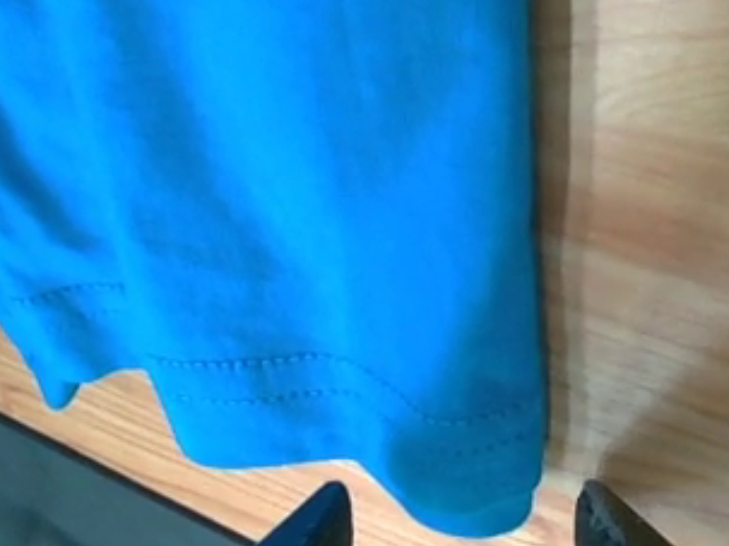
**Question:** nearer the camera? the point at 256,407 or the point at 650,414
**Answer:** Looks like the point at 650,414.

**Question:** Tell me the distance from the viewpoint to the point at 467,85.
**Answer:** Close to 104 mm.

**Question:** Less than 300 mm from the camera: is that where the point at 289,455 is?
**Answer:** Yes

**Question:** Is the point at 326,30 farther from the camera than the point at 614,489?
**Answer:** No

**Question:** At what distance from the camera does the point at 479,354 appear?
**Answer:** I'd estimate 125 mm.

